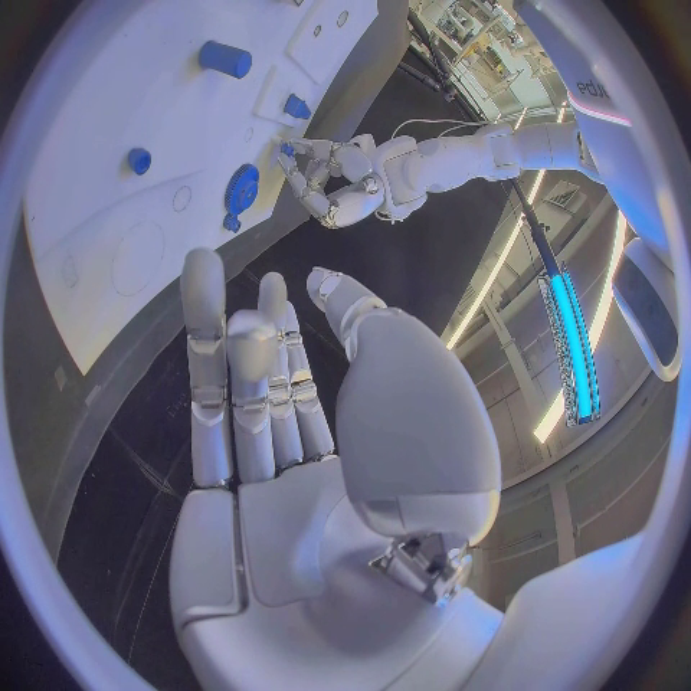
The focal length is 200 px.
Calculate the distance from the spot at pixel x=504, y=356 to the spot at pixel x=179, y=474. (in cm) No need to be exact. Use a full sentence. The vector from the spot at pixel x=504, y=356 to the spot at pixel x=179, y=474 has a length of 310 centimetres.
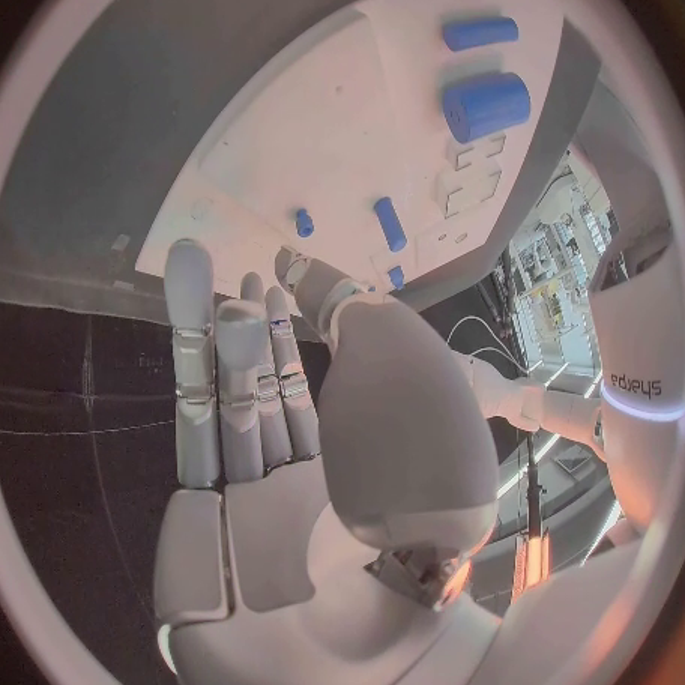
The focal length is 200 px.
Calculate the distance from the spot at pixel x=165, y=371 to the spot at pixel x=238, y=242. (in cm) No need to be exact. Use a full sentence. The vector from the spot at pixel x=165, y=371 to the spot at pixel x=238, y=242 has a length of 69 centimetres.
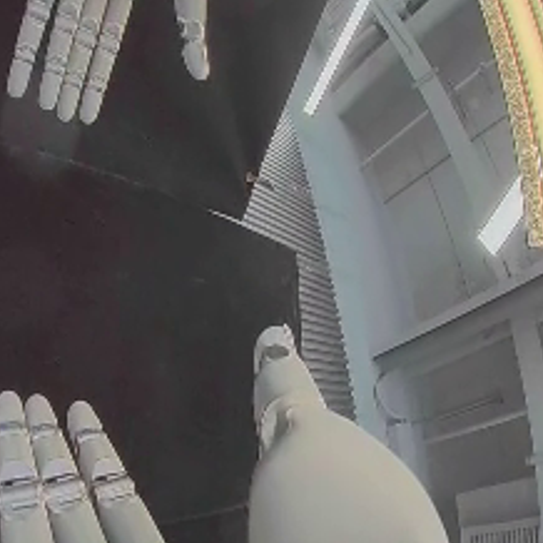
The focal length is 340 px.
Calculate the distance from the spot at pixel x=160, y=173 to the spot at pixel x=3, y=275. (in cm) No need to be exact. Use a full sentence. The vector from the spot at pixel x=160, y=173 to the spot at pixel x=3, y=275 has a length of 54 centimetres.
